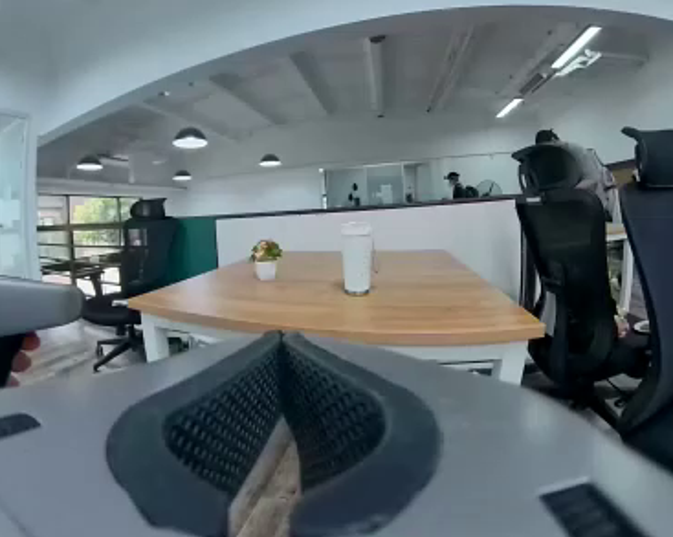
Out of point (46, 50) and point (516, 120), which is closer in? point (46, 50)
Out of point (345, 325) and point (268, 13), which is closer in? point (345, 325)
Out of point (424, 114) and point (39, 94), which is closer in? point (39, 94)
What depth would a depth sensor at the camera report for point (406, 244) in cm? 154 cm
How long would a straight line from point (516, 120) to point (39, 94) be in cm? 888 cm
